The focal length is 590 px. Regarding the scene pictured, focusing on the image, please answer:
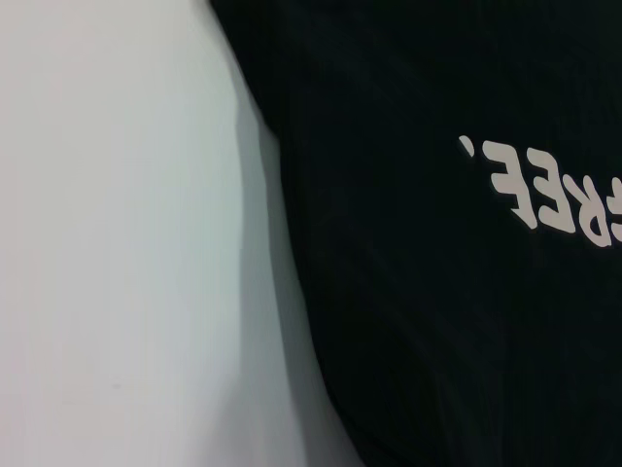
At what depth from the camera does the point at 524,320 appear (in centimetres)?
27.9

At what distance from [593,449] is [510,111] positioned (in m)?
0.186

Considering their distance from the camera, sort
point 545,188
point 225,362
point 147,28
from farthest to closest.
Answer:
1. point 545,188
2. point 147,28
3. point 225,362

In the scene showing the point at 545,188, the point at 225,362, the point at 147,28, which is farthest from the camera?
the point at 545,188

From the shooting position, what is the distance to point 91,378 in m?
0.178

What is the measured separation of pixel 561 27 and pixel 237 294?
1.171ft

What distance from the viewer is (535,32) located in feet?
1.355

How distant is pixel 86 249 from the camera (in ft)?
0.632

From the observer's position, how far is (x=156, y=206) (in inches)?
8.37

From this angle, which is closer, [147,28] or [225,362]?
[225,362]

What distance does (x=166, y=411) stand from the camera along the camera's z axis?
186 millimetres

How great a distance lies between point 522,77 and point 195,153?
9.39 inches

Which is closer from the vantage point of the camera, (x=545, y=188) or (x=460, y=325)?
(x=460, y=325)

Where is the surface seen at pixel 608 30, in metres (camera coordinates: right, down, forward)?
(0.252, -0.170, 0.494)

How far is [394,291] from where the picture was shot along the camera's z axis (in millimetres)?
230

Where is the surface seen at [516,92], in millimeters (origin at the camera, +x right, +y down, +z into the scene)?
(128, -87, 361)

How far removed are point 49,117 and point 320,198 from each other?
103mm

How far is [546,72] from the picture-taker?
1.299 feet

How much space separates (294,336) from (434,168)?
0.372ft

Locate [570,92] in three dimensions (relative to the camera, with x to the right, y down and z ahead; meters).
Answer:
(0.178, -0.096, 0.401)

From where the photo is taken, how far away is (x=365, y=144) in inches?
10.38

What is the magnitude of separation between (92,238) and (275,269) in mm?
69
